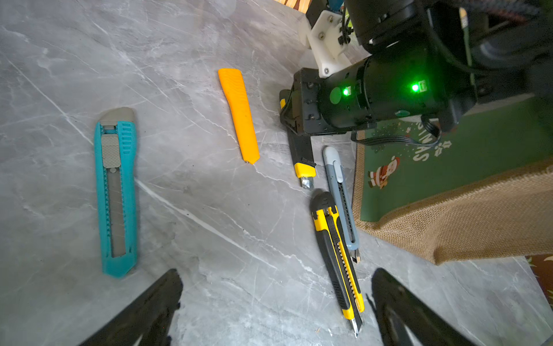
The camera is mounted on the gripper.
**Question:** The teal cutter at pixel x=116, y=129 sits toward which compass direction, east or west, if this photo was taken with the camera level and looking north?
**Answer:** west

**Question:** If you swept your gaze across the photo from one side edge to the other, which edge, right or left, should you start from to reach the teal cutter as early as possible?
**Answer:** left

